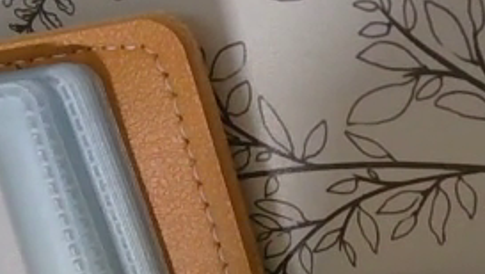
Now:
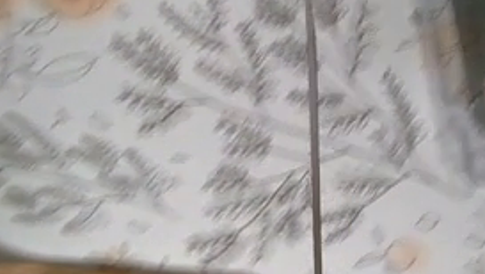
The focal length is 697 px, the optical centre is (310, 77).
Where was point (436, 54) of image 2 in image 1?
out of view
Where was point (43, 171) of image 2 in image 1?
out of view
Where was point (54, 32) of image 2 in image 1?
out of view
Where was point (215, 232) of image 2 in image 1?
out of view
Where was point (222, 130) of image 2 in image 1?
out of view
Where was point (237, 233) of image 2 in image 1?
out of view
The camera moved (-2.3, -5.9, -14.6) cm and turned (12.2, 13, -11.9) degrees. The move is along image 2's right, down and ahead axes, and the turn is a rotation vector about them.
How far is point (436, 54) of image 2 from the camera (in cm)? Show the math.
Match in image 1: out of view, so can't triangulate
Depth by eye: about 21.3 cm
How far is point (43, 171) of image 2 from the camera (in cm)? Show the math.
Match in image 1: out of view, so can't triangulate
Depth by eye: about 23.4 cm
